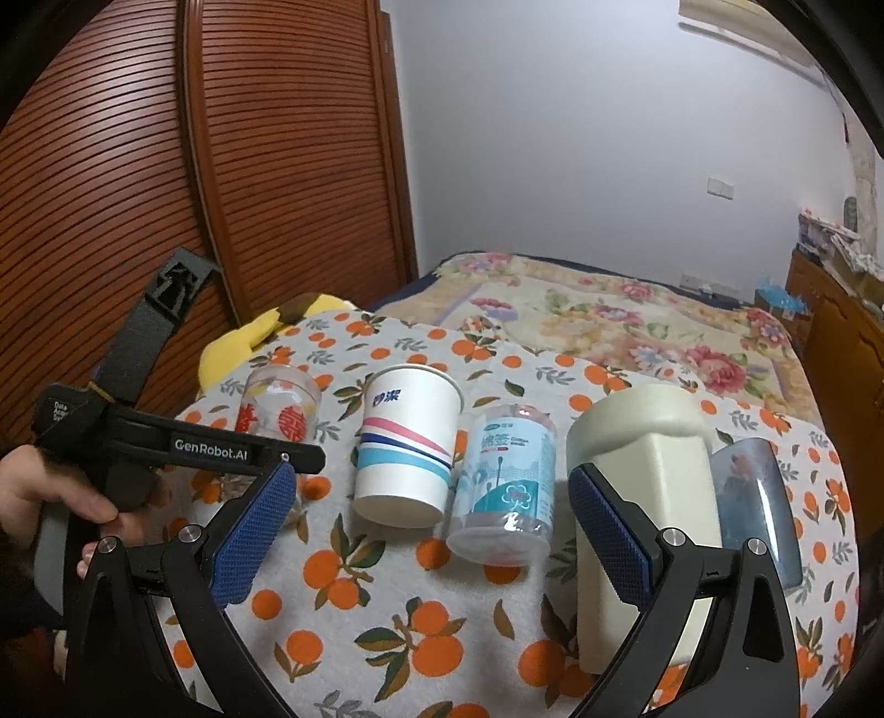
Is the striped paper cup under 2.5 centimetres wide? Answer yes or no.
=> No
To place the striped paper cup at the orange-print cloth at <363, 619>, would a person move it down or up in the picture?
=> Down
